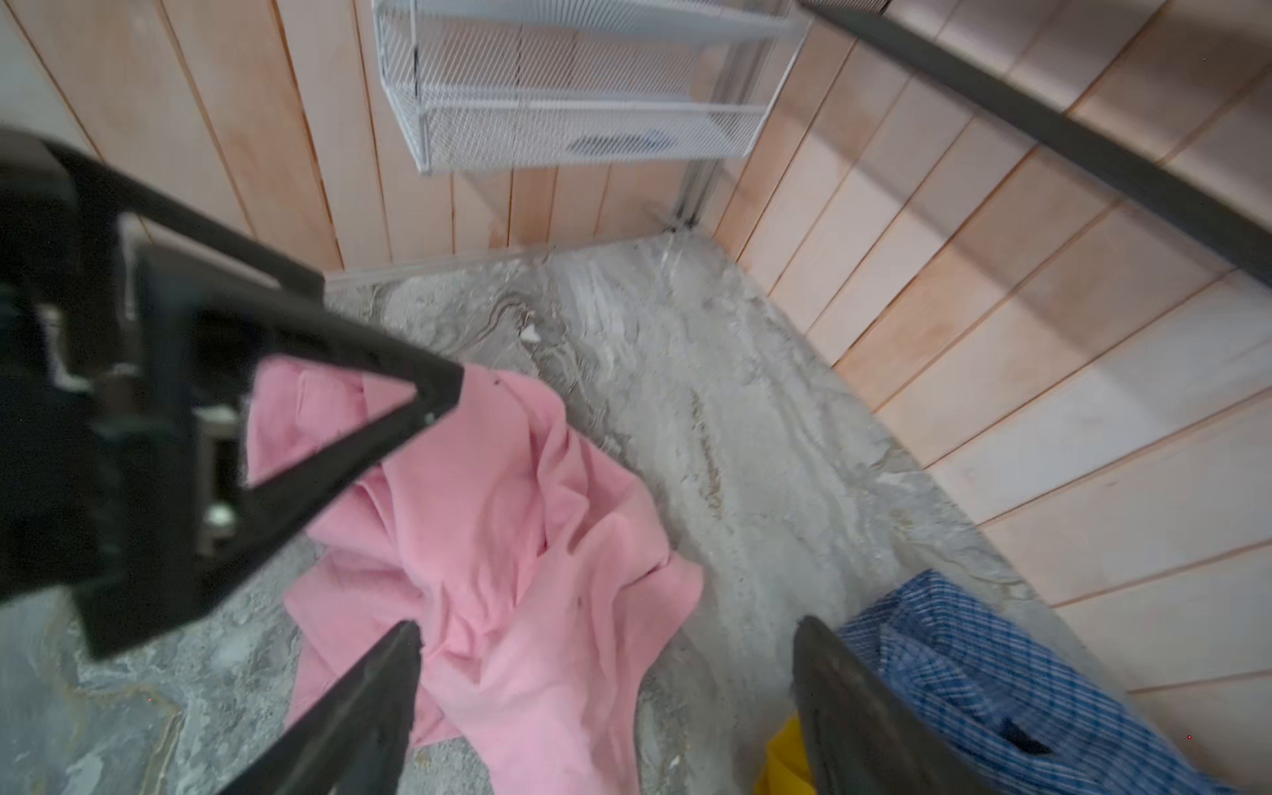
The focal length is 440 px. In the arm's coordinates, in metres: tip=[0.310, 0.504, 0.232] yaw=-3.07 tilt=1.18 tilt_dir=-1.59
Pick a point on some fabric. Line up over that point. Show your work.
Fabric: at (788, 749)
Going straight down, the gripper lands at: (531, 729)
Offset right in the image ≈ 0.153 m
Offset up in the image ≈ -0.005 m
Image right, in the arm's axes = (cos(yaw), sin(yaw)) = (cos(-3.07), sin(-3.07)) = (-0.997, -0.072)
Image up, in the arm's axes = (-sin(yaw), cos(yaw)) = (0.072, -0.997)
Move = offset right × image right + offset up × image up = 0.153 × (-0.997, -0.072) + (-0.005) × (0.072, -0.997) = (-0.153, -0.006) m
Target = tip + move = (0.310, 0.504) + (-0.153, -0.006) = (0.157, 0.498) m
Distance to move = √((-0.153)² + (-0.006)²) = 0.153 m
Lined up before the move (within 0.02 m)? 0.153 ≥ 0.02, so no
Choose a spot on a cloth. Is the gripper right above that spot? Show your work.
Cloth: at (497, 536)
Going straight down, the gripper lands at: (531, 729)
Offset right in the image ≈ -0.029 m
Offset up in the image ≈ 0.081 m
Image right, in the arm's axes = (cos(yaw), sin(yaw)) = (cos(-3.07), sin(-3.07)) = (-0.997, -0.072)
Image up, in the arm's axes = (-sin(yaw), cos(yaw)) = (0.072, -0.997)
Move = offset right × image right + offset up × image up = -0.029 × (-0.997, -0.072) + 0.081 × (0.072, -0.997) = (0.035, -0.079) m
Target = tip + move = (0.310, 0.504) + (0.035, -0.079) = (0.345, 0.425) m
Distance to move = √(0.035² + (-0.079)²) = 0.086 m
Lined up (within 0.02 m)? 0.086 ≥ 0.02, so no
